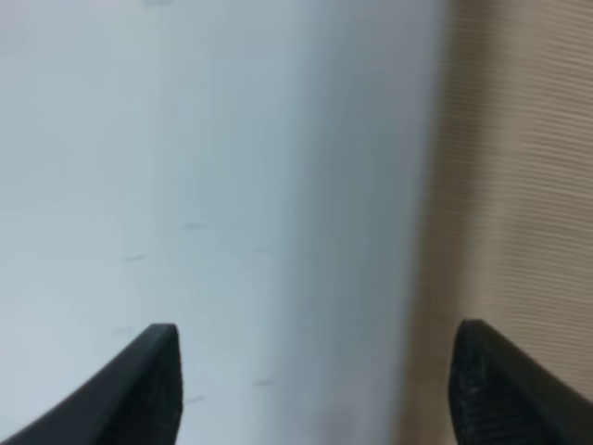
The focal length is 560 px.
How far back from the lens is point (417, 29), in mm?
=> 253 mm.
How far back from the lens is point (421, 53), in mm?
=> 255 mm.
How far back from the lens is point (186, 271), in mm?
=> 276 mm.
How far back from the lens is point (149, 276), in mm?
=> 278 mm.
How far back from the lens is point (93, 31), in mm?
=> 252 mm.
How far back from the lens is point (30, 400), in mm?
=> 290 mm.
